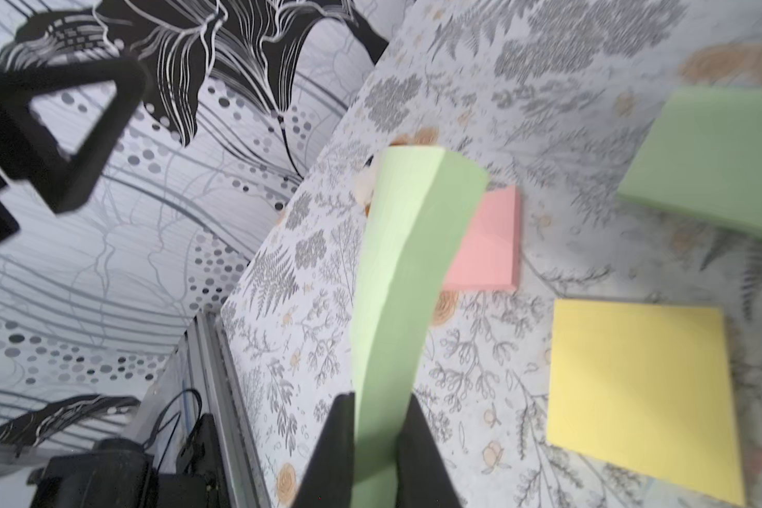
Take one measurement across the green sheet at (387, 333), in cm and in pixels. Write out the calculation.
Physical span ≈ 6.2 cm
Edges: (354, 450), (441, 148)
Span in pixels = √((441 - 354)² + (450 - 148)²) = 314 px
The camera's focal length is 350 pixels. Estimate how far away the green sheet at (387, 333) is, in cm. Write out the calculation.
Depth = focal length · physical span / span in pixels = 350 · 6.2 / 314 = 6.9 cm
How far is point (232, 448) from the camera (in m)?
0.38
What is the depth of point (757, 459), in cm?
15.0
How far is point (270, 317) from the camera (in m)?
0.46
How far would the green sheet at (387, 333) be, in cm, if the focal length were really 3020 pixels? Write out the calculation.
Depth = focal length · physical span / span in pixels = 3020 · 6.2 / 314 = 59.6 cm
